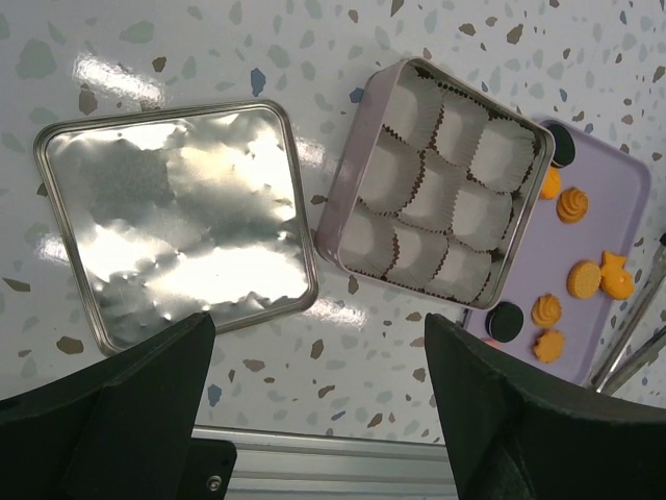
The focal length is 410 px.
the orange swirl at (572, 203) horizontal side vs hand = right
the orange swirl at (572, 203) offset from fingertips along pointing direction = 268 mm
